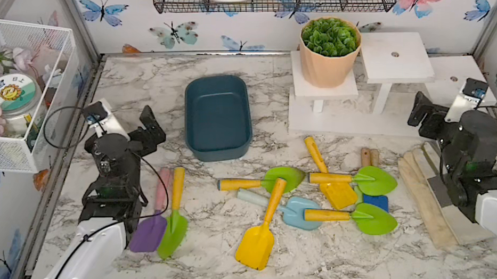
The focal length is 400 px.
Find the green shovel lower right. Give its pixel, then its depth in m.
(371, 218), 0.889 m
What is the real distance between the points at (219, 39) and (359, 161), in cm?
56.0
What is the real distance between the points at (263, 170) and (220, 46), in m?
0.456
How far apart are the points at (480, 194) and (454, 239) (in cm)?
31.4
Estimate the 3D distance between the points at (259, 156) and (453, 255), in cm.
48.4
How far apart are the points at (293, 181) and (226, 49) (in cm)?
50.6
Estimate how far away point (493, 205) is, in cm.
59.0
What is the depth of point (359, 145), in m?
1.038
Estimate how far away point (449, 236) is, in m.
0.876
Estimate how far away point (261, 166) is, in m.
0.994
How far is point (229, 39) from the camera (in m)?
1.244
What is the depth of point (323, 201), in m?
0.939
